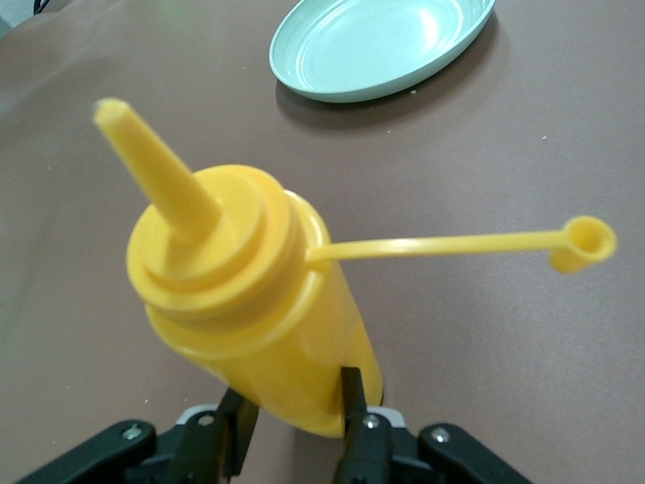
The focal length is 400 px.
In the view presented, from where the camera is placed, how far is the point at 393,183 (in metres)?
0.266

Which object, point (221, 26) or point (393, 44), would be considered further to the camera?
point (221, 26)

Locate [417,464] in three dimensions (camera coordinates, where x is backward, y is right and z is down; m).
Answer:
(-0.104, 0.025, 0.059)

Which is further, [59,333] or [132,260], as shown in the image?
[59,333]

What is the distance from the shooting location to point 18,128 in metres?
0.577

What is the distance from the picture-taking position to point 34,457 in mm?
262

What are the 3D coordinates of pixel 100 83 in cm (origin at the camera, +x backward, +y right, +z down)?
(-55.3, -30.7, -22.0)

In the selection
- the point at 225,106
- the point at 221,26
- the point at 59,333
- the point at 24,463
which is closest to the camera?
the point at 24,463

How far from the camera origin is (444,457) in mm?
99

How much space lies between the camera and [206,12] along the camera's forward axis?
54.5cm

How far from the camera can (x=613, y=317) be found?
178mm

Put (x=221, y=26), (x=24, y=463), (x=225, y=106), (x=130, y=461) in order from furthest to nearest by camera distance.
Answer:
(x=221, y=26) → (x=225, y=106) → (x=24, y=463) → (x=130, y=461)

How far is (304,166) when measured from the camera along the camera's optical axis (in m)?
0.307

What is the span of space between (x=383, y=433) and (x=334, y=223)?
0.170m

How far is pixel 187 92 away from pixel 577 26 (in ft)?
1.215

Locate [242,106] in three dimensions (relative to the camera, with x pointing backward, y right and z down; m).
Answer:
(-0.386, -0.077, -0.130)

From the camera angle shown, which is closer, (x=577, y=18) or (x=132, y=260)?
(x=132, y=260)

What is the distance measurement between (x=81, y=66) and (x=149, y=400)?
0.580 metres

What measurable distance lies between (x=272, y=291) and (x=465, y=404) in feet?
0.477

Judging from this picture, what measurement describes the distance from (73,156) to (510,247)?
1.691 feet

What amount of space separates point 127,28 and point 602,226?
73.5cm

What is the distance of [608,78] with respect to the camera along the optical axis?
24.4cm

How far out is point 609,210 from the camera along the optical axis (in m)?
0.203
